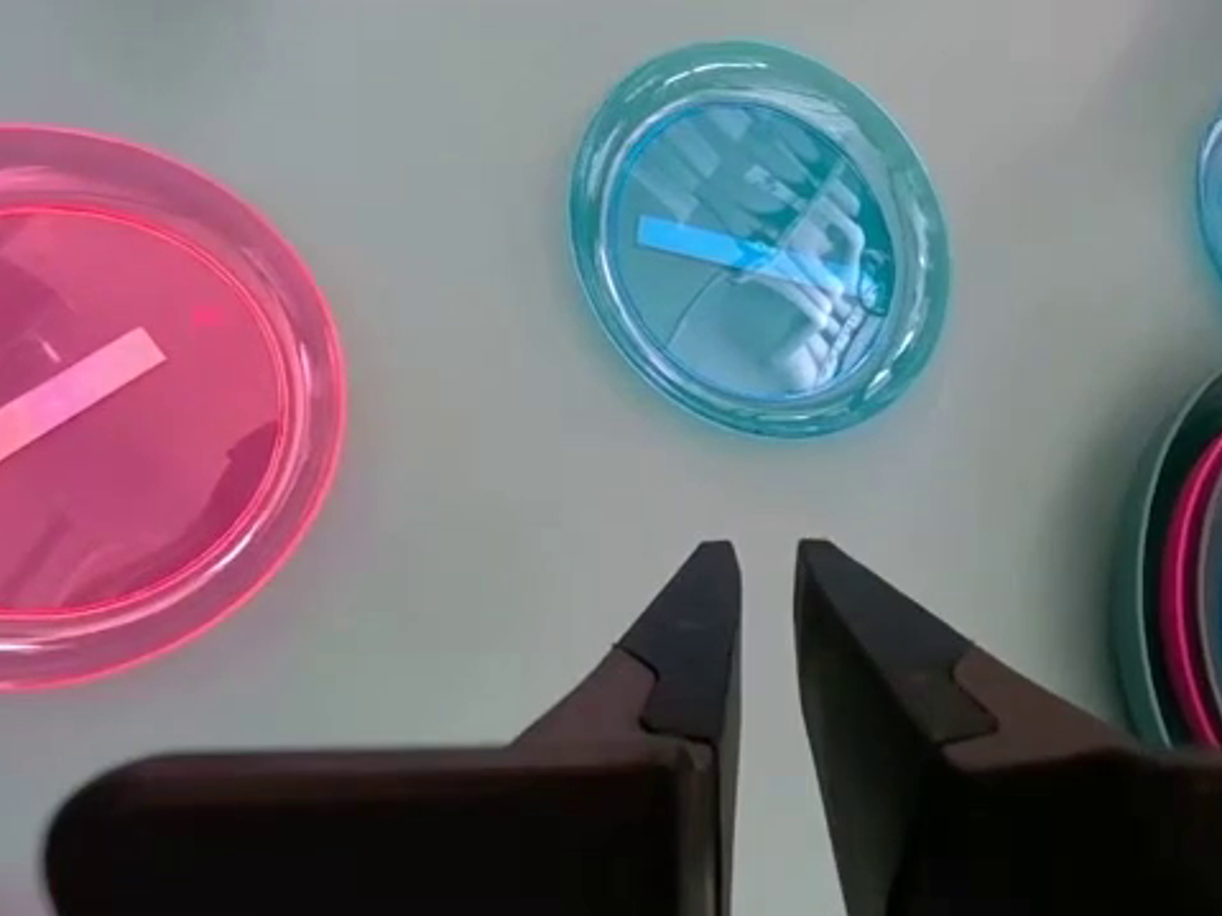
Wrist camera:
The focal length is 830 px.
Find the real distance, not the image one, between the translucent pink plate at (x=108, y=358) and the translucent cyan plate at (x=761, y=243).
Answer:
Approximately 9.2 inches.
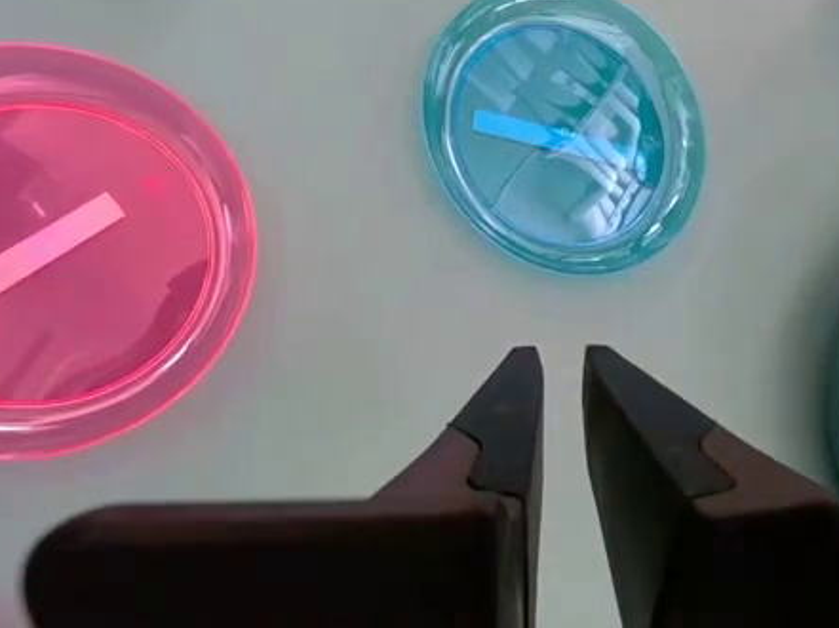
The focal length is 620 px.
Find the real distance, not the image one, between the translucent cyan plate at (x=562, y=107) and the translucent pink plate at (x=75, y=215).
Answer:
Approximately 9.4 inches.
